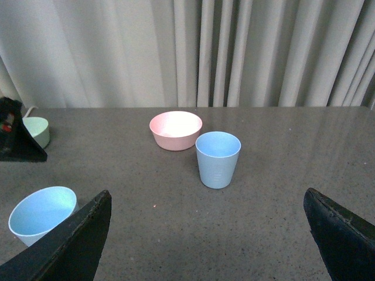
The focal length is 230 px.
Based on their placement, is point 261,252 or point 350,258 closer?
point 350,258

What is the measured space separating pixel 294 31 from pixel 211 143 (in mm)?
403

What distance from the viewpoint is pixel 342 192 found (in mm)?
409

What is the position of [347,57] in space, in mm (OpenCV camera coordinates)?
(420, -226, 606)

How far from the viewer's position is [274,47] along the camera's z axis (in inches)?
23.84

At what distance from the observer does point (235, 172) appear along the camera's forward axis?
459 millimetres

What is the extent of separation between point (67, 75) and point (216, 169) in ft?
1.80

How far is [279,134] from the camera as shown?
0.58m

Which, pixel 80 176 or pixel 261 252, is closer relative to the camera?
pixel 261 252

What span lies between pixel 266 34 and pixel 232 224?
48.5 cm

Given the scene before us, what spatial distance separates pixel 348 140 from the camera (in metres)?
0.55

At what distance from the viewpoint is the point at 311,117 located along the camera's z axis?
25.77 inches

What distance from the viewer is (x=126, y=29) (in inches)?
23.20

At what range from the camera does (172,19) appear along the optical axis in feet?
1.88

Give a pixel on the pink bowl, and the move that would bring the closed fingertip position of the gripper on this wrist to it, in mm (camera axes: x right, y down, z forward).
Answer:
[175, 128], offset (-38, -60, 489)

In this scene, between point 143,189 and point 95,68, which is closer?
point 143,189

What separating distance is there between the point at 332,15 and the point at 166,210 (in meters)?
0.60

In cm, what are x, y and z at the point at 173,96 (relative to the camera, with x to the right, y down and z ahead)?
(-4.3, -13.9, 70.1)
